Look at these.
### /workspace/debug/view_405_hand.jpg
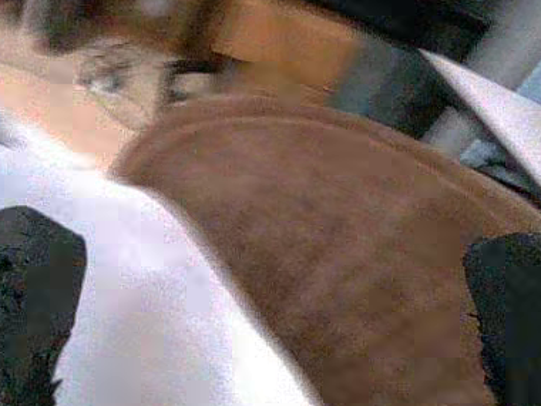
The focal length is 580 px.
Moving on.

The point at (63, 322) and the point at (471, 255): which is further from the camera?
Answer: The point at (471, 255).
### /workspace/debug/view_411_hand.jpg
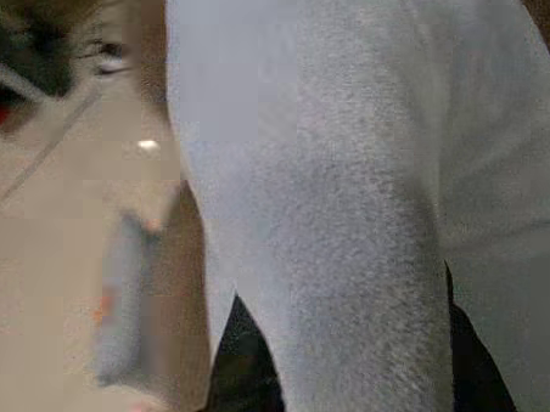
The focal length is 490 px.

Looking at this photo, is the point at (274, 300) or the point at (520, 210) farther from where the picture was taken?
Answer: The point at (520, 210).
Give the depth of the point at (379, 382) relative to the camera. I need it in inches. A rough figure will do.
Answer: 2 in.
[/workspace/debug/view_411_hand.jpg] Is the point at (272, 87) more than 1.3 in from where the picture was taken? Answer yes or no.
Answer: Yes.
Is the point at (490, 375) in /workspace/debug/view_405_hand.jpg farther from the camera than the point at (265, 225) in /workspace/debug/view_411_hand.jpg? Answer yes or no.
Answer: Yes.
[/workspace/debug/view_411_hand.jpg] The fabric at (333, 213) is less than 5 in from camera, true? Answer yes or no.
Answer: Yes.
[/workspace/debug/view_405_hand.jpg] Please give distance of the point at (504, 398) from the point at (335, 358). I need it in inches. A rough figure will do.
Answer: 21 in.
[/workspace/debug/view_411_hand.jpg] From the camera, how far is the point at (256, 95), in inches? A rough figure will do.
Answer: 3 in.
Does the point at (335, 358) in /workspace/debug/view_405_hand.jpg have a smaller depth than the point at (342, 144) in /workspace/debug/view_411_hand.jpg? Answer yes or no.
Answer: No.
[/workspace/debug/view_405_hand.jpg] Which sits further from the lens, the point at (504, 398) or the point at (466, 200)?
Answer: The point at (466, 200).
